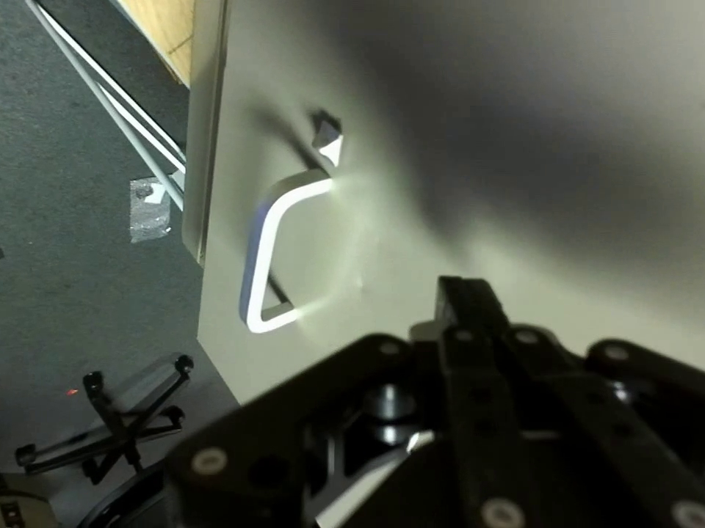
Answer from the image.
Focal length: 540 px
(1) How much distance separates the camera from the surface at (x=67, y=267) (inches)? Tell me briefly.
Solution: Close to 68.9 inches.
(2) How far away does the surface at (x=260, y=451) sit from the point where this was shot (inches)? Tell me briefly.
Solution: Roughly 3.5 inches from the viewpoint.
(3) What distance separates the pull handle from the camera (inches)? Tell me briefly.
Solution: It's 10.0 inches away.
